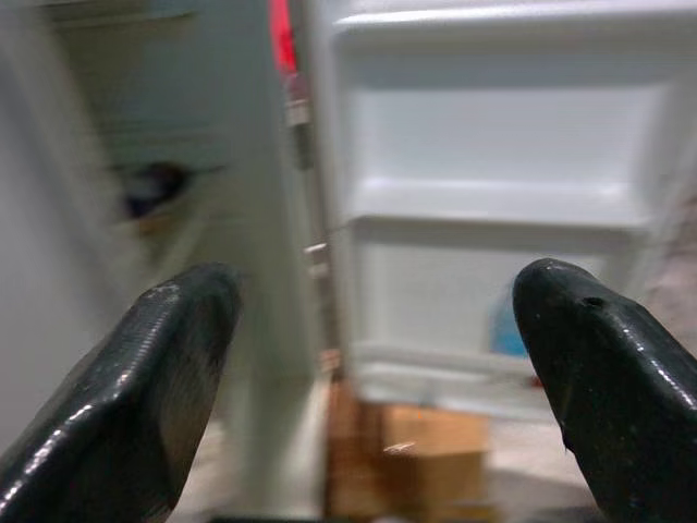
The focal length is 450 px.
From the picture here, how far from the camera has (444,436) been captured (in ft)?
2.994

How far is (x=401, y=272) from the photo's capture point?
1.824 feet

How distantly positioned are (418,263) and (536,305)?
1.476ft

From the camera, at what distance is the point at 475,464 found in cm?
88.3

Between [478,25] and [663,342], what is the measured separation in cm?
39.4

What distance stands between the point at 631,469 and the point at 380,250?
477 millimetres

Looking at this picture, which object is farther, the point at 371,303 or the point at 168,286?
the point at 371,303

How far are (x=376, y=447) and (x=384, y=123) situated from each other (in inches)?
24.63

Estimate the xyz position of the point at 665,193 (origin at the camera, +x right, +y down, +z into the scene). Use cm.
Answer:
(29.5, -6.4, 41.3)

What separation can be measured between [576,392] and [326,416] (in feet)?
2.448

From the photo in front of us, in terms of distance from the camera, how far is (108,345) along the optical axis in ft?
0.212

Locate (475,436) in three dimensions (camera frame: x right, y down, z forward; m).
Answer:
(0.252, 0.357, 0.904)

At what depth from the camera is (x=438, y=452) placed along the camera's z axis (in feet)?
2.961

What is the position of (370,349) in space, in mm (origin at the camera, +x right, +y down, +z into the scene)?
(29, 136, 689)

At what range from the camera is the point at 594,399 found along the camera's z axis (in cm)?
7.3

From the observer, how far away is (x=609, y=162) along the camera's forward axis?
0.434 m

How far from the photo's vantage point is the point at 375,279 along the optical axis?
57.6 centimetres

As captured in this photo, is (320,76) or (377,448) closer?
(320,76)

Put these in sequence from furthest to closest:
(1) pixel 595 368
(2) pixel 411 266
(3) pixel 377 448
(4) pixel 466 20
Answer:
(3) pixel 377 448 > (2) pixel 411 266 > (4) pixel 466 20 > (1) pixel 595 368

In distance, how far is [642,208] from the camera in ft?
1.426

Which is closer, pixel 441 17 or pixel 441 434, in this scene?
pixel 441 17

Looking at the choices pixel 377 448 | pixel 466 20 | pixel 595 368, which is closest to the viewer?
pixel 595 368
